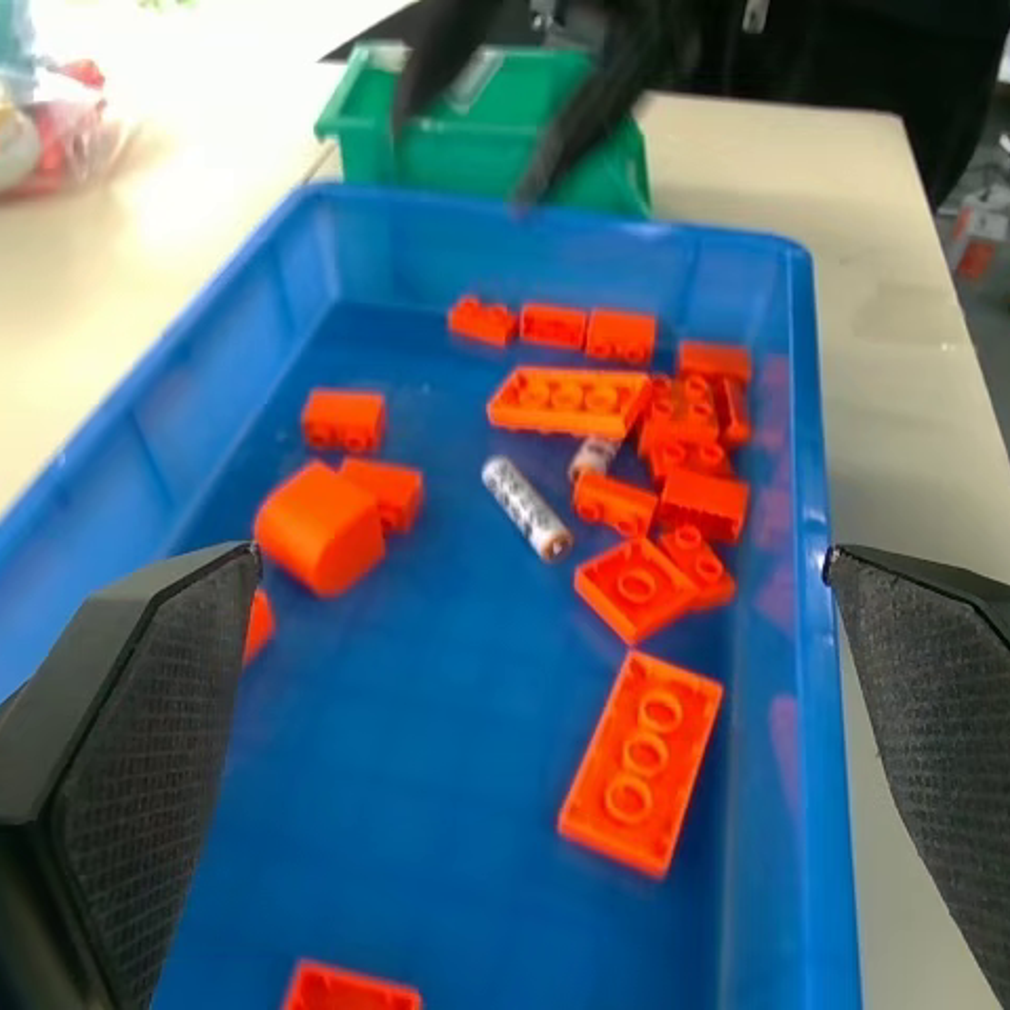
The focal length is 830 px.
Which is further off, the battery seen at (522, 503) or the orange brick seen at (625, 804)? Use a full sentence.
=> As for the battery seen at (522, 503) and the orange brick seen at (625, 804), the farther away is the battery.
